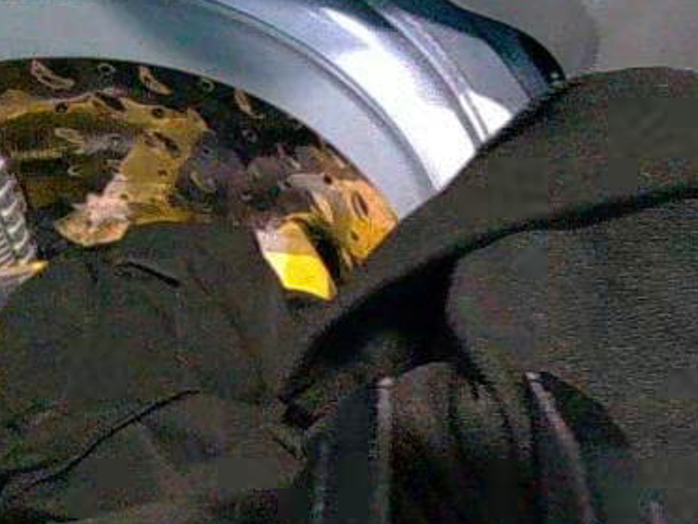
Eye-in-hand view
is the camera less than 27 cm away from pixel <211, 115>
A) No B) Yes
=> A) No
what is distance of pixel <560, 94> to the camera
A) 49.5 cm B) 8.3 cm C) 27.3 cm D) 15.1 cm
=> D) 15.1 cm
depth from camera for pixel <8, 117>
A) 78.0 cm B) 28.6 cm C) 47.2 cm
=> C) 47.2 cm
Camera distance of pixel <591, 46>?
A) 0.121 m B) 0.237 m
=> B) 0.237 m
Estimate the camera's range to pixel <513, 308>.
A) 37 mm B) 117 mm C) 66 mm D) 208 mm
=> B) 117 mm
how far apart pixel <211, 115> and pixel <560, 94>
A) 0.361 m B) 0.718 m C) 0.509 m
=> A) 0.361 m
